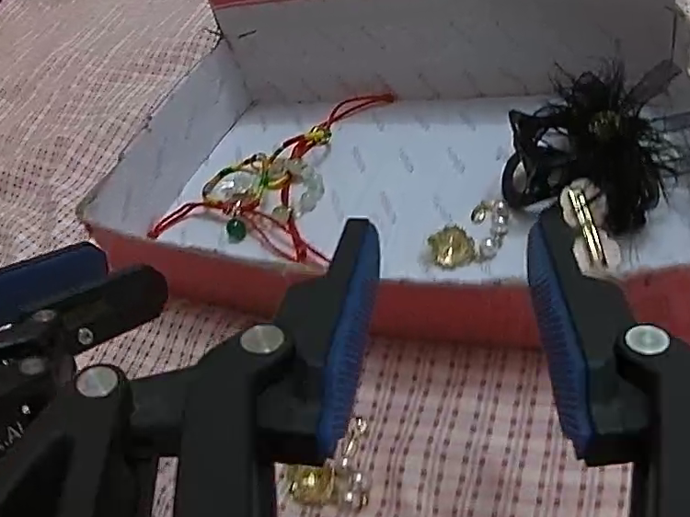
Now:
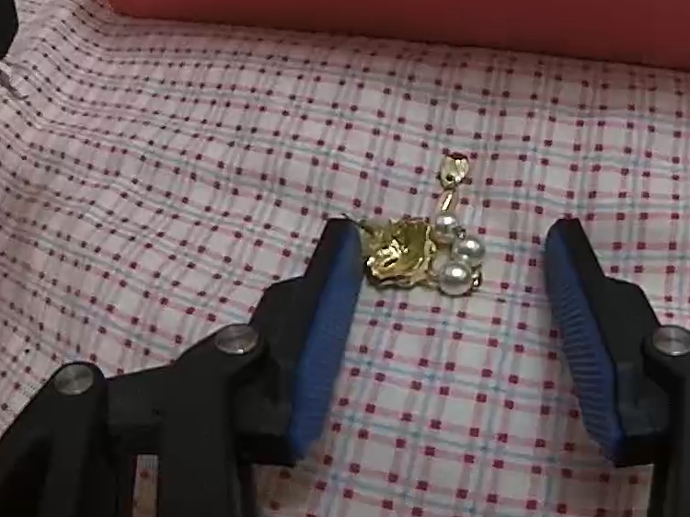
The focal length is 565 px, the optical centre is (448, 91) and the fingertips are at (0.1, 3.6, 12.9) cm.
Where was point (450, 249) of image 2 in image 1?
[346, 480]
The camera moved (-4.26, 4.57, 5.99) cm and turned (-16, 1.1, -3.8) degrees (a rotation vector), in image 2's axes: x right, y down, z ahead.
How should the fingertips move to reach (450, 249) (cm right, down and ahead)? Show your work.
Same point in image 1: (346, 480)
Lens distortion: too large to triangulate
Depth ≈ 11.8 cm
Right of the camera = (x - centre x) · depth / focal length = (450 - 448) · 11.8 / 565 = 0.0 cm
Down from the camera = (y - centre y) · depth / focal length = (249 - 91) · 11.8 / 565 = 3.3 cm
Offset = (right, down, depth) - fingertips = (0.0, 3.3, 11.8) - (0.1, 3.6, 12.9) = (-0.1, -0.3, -1.1) cm
Between the fingers? yes
